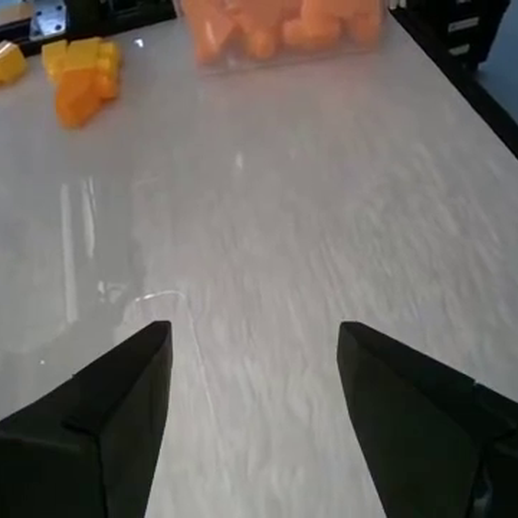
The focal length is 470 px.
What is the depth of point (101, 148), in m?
0.488
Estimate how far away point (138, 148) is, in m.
0.478
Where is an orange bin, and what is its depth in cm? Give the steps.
Position in the image: (243, 29)
Endpoints: (190, 32), (380, 32)
Apparent size = 380 - 190 = 190 px
True size ≈ 20.2 cm
Depth = focal length · true size / apparent size = 470 · 20.2 / 190 = 50.0 cm
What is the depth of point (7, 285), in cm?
40.6
